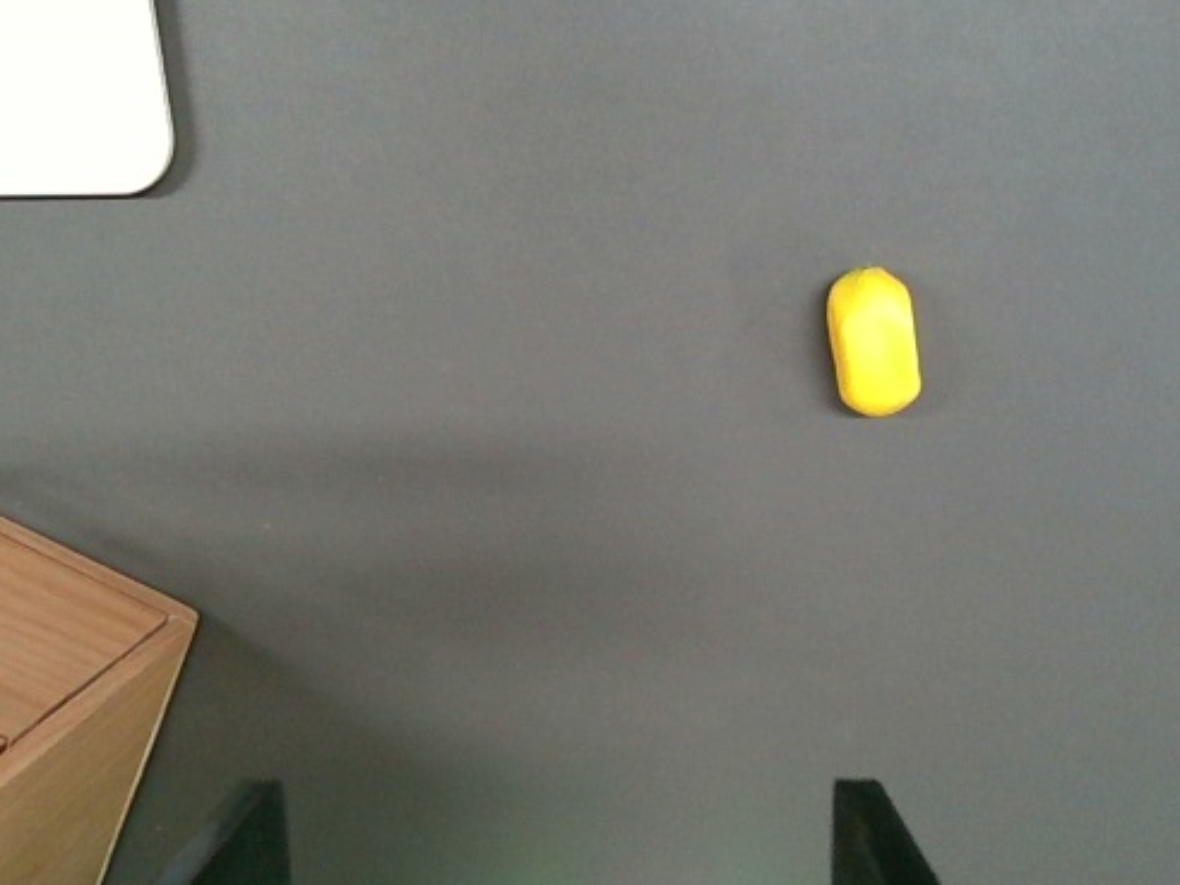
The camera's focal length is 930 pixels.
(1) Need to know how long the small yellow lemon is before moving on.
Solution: 3 inches
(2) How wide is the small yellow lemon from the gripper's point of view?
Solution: 2 inches
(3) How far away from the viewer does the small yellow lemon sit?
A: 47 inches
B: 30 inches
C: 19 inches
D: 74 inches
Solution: C
